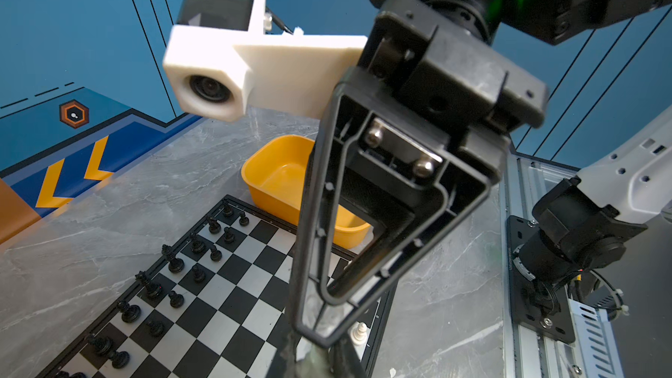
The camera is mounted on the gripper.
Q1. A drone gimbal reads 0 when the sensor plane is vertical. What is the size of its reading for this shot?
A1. around 43 deg

